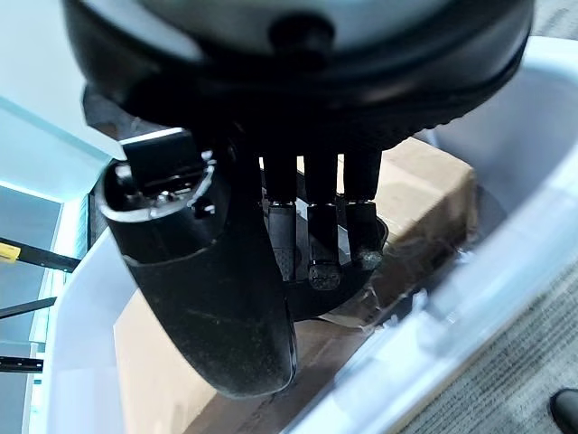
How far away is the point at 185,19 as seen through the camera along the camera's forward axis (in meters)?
0.041

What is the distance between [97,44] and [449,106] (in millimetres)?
67

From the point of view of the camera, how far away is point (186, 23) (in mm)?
42

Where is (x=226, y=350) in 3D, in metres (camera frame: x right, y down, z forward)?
(-0.018, 0.036, 0.078)

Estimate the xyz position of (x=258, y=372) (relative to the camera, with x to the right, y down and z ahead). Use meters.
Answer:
(-0.009, 0.047, 0.087)

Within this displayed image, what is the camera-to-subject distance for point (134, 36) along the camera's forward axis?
0.042 meters

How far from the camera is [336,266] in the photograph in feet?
0.403

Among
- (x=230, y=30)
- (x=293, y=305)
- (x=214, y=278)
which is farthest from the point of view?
(x=293, y=305)

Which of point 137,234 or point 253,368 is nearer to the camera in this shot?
point 137,234

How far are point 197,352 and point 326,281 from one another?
6.4 cm

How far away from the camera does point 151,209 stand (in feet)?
0.180

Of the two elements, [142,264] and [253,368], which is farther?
[253,368]

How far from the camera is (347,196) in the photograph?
5.05 inches

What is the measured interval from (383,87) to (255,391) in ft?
0.318

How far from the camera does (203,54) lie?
0.146 feet

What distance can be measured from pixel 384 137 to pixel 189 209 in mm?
52

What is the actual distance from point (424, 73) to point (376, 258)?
0.290 feet

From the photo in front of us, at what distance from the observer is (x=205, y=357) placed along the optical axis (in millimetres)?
79

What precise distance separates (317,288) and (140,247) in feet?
0.278

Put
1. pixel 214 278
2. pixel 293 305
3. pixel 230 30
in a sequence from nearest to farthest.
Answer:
pixel 230 30 < pixel 214 278 < pixel 293 305

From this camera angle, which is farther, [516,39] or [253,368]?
[253,368]

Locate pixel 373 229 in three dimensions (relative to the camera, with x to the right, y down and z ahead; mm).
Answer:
(40, 3, 127)

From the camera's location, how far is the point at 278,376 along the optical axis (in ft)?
0.299
